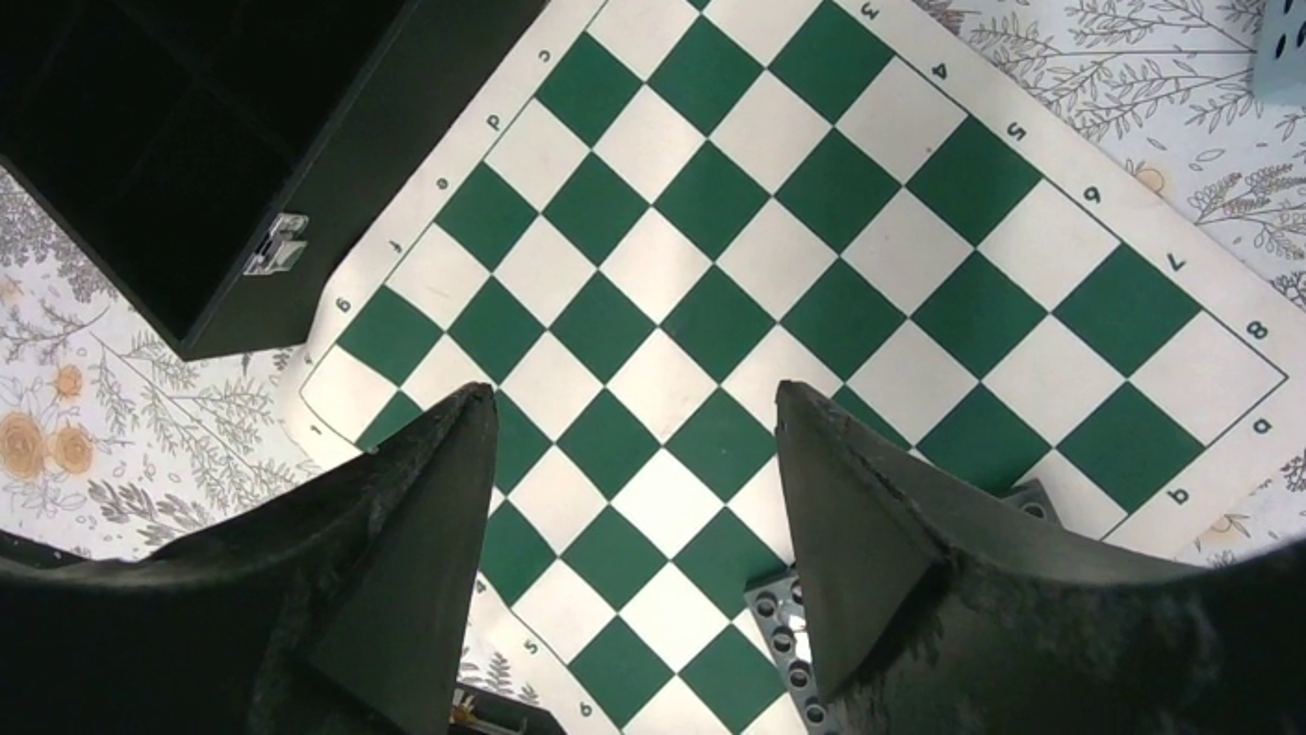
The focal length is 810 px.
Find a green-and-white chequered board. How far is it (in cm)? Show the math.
Position in the image: (748, 195)
Opposite edges: (573, 675), (1031, 100)
Size in pixels = √((1031 − 573)² + (675 − 100)²) = 735 px
Real size ≈ 31.7 cm
Depth = focal length × real size ÷ size in pixels = 810 × 31.7 ÷ 735 = 34.9 cm
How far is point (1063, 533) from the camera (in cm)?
8.2
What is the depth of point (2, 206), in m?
0.458
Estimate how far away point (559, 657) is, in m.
0.375
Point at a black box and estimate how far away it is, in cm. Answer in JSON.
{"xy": [212, 30], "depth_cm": 35.1}
